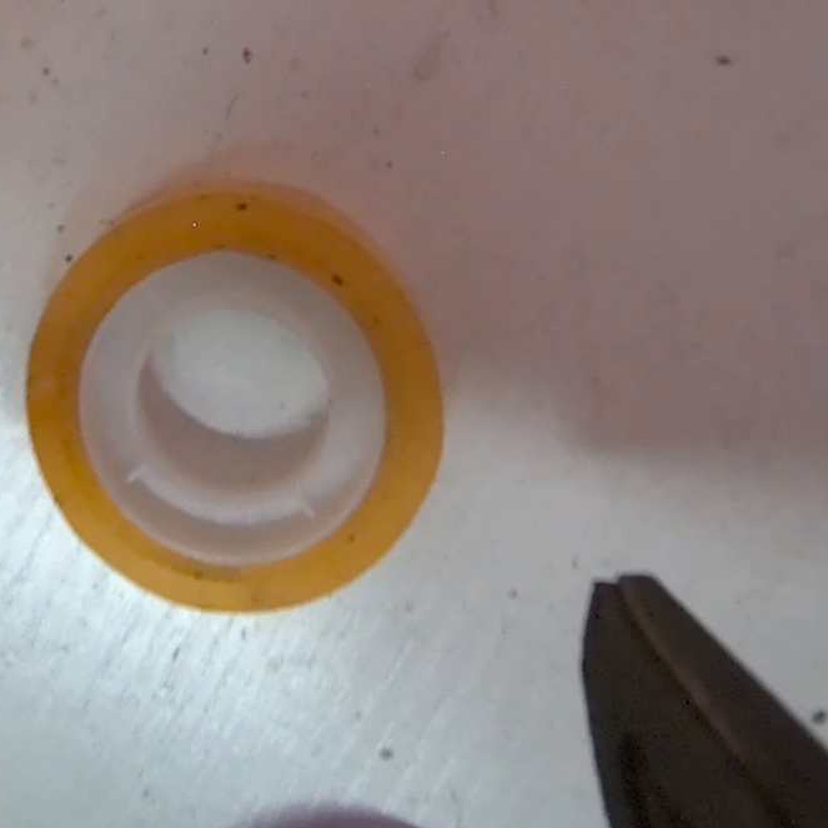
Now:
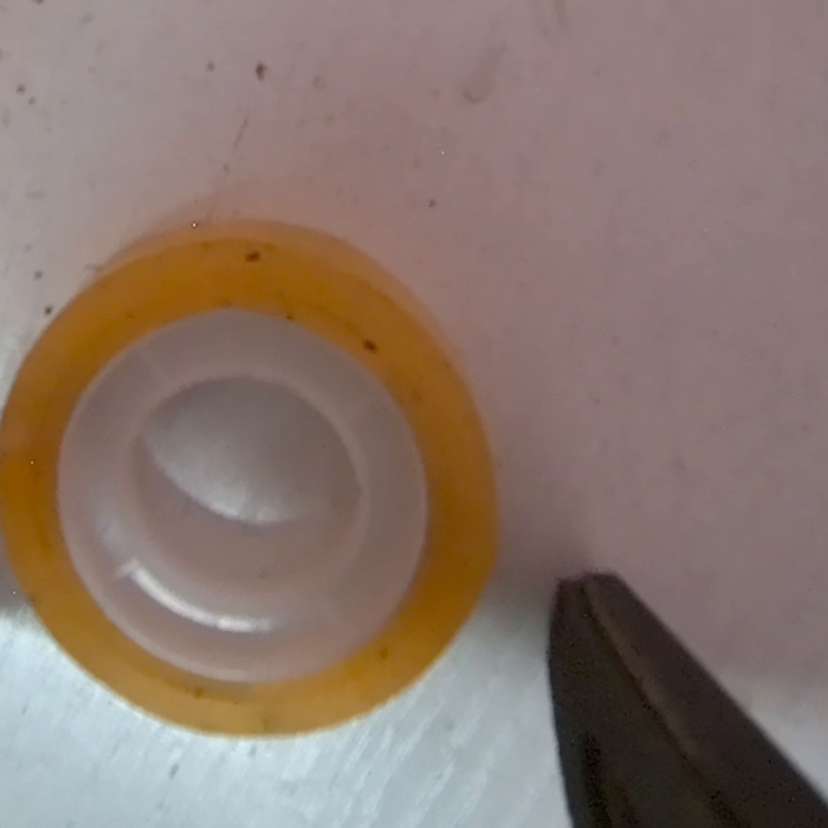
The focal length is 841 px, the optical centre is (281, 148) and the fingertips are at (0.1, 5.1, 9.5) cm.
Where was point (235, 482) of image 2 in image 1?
[227, 398]
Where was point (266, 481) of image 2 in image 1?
[253, 397]
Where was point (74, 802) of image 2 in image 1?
[91, 683]
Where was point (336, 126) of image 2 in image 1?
[309, 100]
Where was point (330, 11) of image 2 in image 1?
[303, 5]
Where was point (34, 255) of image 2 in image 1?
[57, 211]
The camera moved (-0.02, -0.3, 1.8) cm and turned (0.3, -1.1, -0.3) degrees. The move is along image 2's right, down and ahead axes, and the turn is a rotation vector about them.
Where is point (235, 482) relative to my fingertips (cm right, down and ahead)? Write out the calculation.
In image 1: (227, 398)
Lens distortion: small
Without the rotation = (227, 398) rotated by (-0.3, 1.1, 0.3) degrees = (242, 402)
Parallax in y = 402 − 482 = -80 px
Pixels from centre = 402 − 148 = 254 px
Depth = (focal length × move down − pixels from centre × move ahead) / parallax = (841 × (-0.3) − 254 × 1.8) / (-80) = (-252.3 − 457.2) / (-80) = -709.5 / (-80) = 8.9 cm
Right of the camera ≈ -0.5 cm
Down from the camera ≈ 3.3 cm
From the fingertips = (right, down, depth) − fingertips = (-0.5, 3.3, 8.9) − (0.1, 5.1, 9.5) = (-0.6, -1.8, -0.6) cm
Between the fingers? no
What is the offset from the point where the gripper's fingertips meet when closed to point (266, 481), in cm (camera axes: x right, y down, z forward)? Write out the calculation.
In image 1: (253, 397)
Lens distortion: small
Without the rotation = (253, 397) rotated by (-0.3, 1.1, 0.3) degrees = (268, 402)
Parallax in y = 402 − 481 = -79 px
Pixels from centre = 402 − 148 = 254 px
Depth = (focal length × move down − pixels from centre × move ahead) / parallax = (841 × (-0.3) − 254 × 1.8) / (-79) = (-252.3 − 457.2) / (-79) = -709.5 / (-79) = 9.0 cm
Right of the camera ≈ -0.2 cm
Down from the camera ≈ 3.3 cm
From the fingertips = (right, down, depth) − fingertips = (-0.2, 3.3, 9.0) − (0.1, 5.1, 9.5) = (-0.3, -1.8, -0.5) cm
Between the fingers? no
